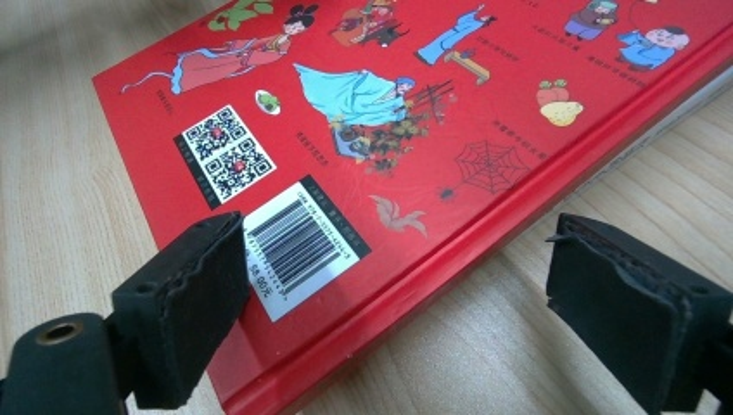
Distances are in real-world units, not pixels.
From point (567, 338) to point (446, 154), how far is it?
0.064m

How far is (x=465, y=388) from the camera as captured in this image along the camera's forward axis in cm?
10.4

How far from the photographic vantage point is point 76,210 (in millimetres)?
160

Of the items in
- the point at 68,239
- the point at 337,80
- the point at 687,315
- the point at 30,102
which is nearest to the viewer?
the point at 687,315

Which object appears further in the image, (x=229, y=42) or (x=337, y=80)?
(x=229, y=42)

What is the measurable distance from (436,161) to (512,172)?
1.9cm

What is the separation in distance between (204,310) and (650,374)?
77mm

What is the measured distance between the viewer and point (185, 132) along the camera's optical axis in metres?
0.133

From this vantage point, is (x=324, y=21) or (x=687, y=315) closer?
(x=687, y=315)

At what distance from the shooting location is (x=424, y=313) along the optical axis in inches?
4.56

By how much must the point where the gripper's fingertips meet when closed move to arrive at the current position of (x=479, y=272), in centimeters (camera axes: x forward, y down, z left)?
(0.8, 1.4, -2.8)

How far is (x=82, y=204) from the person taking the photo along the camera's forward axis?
0.161m

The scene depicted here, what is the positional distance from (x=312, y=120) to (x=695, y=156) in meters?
0.132

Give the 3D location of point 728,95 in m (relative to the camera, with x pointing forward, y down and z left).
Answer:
(0.139, -0.041, -0.135)

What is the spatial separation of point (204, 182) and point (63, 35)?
218 millimetres

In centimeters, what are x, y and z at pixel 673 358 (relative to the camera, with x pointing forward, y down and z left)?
(5.6, 2.3, -4.7)

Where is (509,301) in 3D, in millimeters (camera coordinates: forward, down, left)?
(114, 29, -44)

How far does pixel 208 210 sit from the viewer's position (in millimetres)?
105

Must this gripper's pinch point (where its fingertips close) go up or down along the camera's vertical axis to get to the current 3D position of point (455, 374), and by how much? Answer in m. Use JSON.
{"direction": "down", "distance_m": 0.041}

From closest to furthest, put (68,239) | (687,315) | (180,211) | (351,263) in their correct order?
(687,315)
(351,263)
(180,211)
(68,239)

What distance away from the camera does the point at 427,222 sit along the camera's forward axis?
88 millimetres

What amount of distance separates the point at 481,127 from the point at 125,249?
13.8 cm

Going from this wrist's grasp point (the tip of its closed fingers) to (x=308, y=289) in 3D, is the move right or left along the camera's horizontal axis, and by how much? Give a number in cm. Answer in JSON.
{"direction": "left", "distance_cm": 2.2}

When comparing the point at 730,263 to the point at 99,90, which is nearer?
the point at 730,263

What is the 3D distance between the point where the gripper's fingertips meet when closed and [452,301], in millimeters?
29

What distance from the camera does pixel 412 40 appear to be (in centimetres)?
13.1

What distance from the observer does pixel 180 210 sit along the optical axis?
4.24 inches
